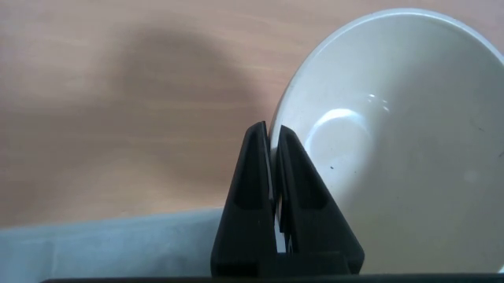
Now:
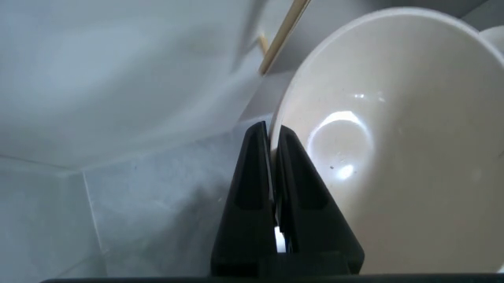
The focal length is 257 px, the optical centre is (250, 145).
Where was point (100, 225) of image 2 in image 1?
out of view
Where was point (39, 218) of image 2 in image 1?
out of view
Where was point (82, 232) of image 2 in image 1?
out of view
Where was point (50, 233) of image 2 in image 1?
out of view
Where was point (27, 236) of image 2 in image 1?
out of view
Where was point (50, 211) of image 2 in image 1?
out of view
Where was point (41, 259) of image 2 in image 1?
out of view
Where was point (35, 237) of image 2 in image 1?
out of view
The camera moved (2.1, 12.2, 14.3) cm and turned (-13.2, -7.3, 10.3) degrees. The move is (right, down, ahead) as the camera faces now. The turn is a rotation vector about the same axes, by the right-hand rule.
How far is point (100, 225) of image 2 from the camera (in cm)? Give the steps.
Match in image 1: out of view, so can't triangulate
Estimated depth ≈ 72.3 cm
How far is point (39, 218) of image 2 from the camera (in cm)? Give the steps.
Match in image 1: out of view, so can't triangulate
Estimated depth ≈ 50.6 cm
